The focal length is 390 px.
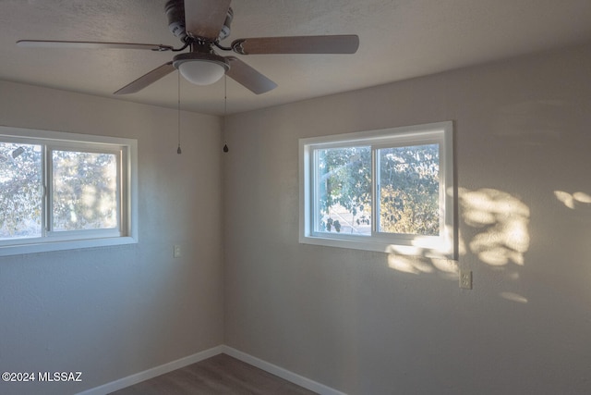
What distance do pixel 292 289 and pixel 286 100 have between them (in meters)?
1.62

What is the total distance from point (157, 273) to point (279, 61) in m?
2.24

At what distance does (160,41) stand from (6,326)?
225 centimetres

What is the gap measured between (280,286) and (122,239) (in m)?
1.41

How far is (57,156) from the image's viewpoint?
3004mm

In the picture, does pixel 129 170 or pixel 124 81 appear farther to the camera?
pixel 129 170

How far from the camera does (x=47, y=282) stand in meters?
2.89

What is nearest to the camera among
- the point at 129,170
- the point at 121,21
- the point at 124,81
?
the point at 121,21

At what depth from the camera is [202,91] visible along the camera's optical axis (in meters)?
2.97

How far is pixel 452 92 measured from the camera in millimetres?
2490

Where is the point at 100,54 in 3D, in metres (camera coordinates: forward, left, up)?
(2.16, 1.07, 0.78)

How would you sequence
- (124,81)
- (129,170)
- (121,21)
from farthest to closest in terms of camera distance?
1. (129,170)
2. (124,81)
3. (121,21)

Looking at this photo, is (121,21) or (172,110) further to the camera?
(172,110)

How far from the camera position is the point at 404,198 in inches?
110

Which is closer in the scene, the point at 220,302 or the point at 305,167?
the point at 305,167

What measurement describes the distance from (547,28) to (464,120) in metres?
0.69

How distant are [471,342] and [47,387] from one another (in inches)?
117

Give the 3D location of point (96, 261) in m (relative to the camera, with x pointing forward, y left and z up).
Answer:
(3.14, 1.59, -0.51)

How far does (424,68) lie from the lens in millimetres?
2449

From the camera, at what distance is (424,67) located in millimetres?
2414

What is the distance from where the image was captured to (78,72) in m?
2.50

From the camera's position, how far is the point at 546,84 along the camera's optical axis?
7.07 feet

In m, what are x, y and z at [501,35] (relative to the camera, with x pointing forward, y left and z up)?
(1.93, -1.01, 0.79)
